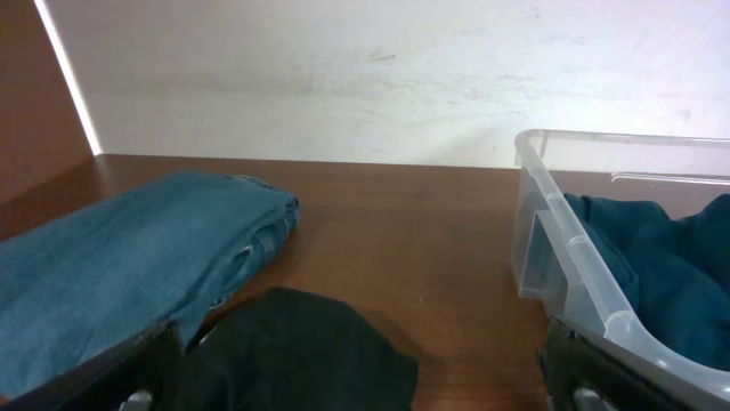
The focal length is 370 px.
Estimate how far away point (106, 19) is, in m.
0.56
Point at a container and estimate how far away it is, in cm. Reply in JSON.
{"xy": [667, 170], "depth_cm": 35.0}
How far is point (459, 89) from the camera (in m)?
0.56
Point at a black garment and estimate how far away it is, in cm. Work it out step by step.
Position in the image: (294, 355)
Opposite edges: (194, 349), (394, 349)
Size in the image = 394 - 194 = 200 px
Actual size: about 13.0 cm
Depth = focal length * actual size / size in the image = 370 * 13.0 / 200 = 24.1 cm
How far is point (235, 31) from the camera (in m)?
0.55
